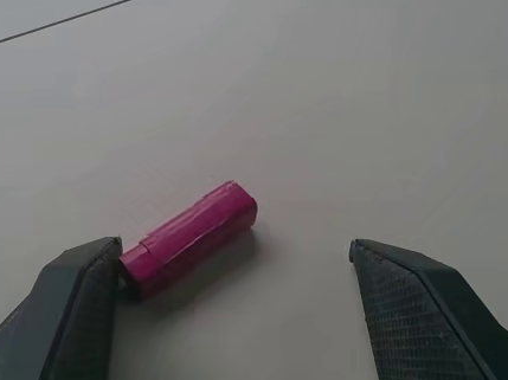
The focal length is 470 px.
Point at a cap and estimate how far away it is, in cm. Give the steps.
Pixel: (192, 238)
Edges: (128, 281), (250, 195)
Apparent size = √((250 - 128)² + (281 - 195)²) = 149 px
Real size ≈ 3.2 cm
Depth = focal length × real size / apparent size = 470 × 3.2 / 149 = 10.1 cm
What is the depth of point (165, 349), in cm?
9.5
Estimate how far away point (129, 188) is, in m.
0.116
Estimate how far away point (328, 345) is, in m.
0.095
